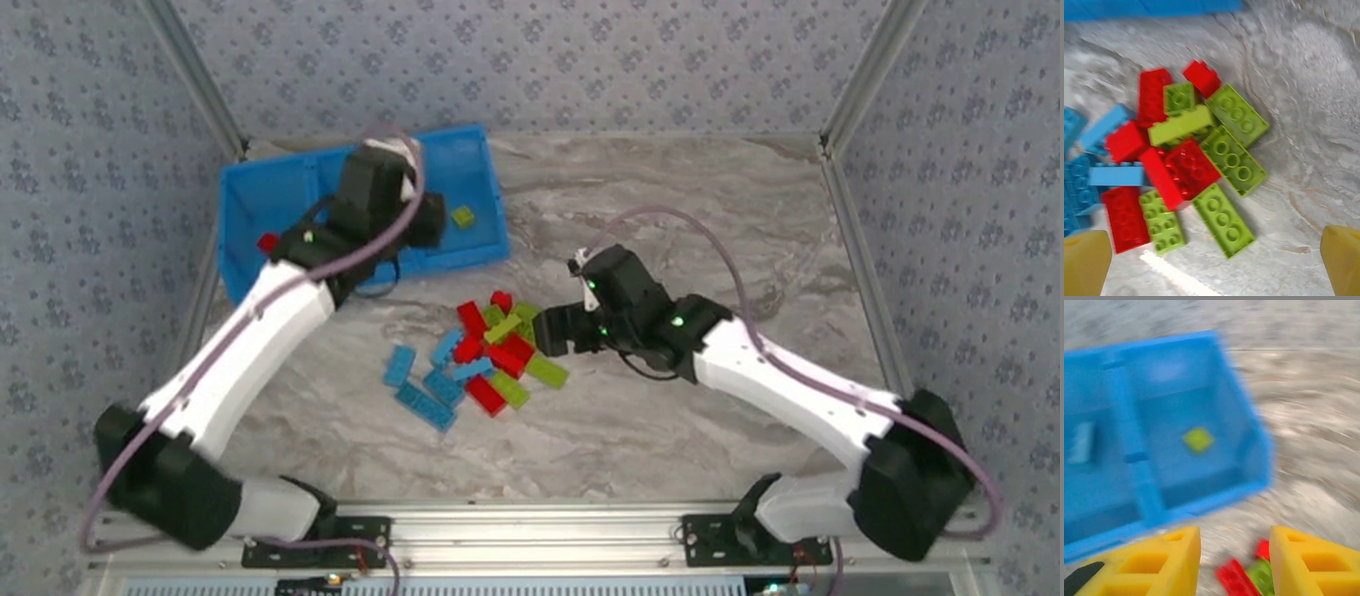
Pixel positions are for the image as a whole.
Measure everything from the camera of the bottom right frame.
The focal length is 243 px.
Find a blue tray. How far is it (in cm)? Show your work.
Location: (1249, 430)
Edges: (1127, 343), (1154, 528)
Size in pixels = sqrt((1154 - 1127)^2 + (528 - 343)^2) = 187 px
True size ≈ 24.2 cm
Distance = focal length * true size / size in pixels = 243 * 24.2 / 187 = 31.4 cm
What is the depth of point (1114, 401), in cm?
28.2
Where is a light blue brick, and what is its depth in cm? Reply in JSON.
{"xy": [1081, 442], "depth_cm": 33.4}
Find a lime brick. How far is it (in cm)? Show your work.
Location: (1198, 439)
Edges: (1189, 430), (1207, 448)
Size in pixels = sqrt((1207 - 1189)^2 + (448 - 430)^2) = 25 px
True size ≈ 3.9 cm
Distance = focal length * true size / size in pixels = 243 * 3.9 / 25 = 37.9 cm
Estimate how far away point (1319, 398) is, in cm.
48.1
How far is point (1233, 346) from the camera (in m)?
0.515
